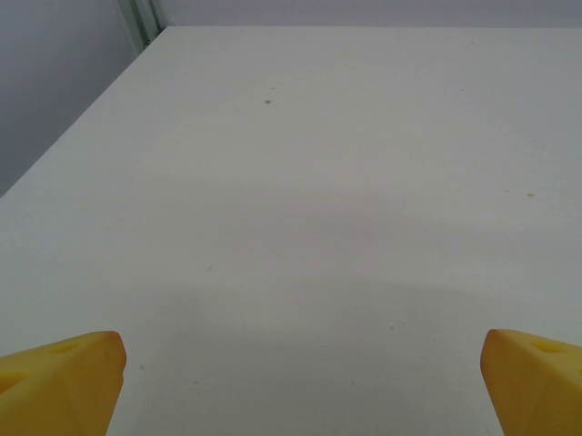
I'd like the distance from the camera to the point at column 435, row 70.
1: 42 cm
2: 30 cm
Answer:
2
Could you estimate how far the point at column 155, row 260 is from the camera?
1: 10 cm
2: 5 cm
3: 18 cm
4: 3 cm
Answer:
3
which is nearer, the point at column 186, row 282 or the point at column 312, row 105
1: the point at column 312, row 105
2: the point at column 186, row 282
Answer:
2
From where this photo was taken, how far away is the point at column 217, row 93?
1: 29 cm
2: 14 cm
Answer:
1
